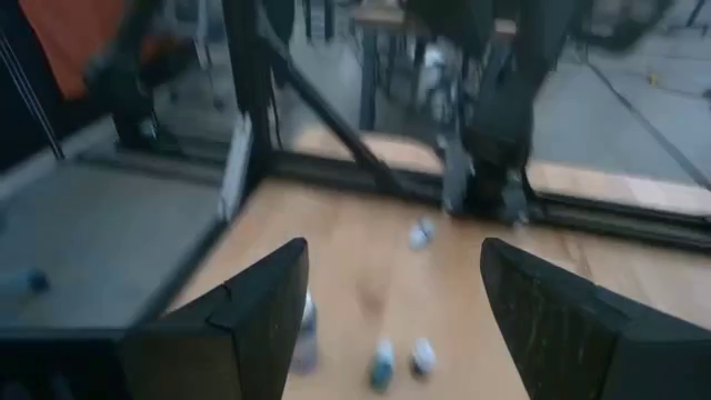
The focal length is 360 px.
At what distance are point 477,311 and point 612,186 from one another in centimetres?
38.9

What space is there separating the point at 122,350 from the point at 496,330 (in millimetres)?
426

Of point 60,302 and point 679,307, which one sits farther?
point 60,302

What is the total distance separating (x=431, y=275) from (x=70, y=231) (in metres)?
1.857

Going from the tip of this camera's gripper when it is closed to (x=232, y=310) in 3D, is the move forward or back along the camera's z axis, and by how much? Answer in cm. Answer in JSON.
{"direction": "back", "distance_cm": 4.6}

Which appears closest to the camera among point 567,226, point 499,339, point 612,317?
point 612,317

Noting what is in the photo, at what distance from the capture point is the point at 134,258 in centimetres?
153.4

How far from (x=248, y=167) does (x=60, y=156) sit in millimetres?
2342

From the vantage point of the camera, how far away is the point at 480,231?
528 mm

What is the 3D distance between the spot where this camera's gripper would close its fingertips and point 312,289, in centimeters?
34.2

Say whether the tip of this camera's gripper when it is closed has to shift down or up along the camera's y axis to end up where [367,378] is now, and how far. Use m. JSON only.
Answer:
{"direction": "down", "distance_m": 0.155}

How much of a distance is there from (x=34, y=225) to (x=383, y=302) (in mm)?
1992

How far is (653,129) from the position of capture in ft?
8.797

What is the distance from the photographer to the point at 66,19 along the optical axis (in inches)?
78.05

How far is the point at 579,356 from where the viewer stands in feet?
0.224

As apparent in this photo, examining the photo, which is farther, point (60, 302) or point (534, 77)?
point (60, 302)

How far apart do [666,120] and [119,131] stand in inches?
140.74

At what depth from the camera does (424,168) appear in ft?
2.105

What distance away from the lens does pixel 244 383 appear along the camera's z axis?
6.7cm

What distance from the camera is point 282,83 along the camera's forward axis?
0.499m

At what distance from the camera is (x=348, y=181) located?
0.581m

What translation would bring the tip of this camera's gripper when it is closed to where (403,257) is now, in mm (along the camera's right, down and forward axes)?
(53, 56, 372)

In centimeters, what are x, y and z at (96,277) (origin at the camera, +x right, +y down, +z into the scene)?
(-105.0, 30.7, 145.0)

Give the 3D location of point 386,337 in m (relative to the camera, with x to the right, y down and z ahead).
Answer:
(0.032, 0.146, 0.389)

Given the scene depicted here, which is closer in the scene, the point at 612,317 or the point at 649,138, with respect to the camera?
the point at 612,317

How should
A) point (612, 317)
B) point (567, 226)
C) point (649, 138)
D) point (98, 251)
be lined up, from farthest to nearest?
point (649, 138) > point (98, 251) > point (567, 226) > point (612, 317)

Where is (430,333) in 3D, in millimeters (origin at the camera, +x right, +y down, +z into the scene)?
(81, 144, 393)
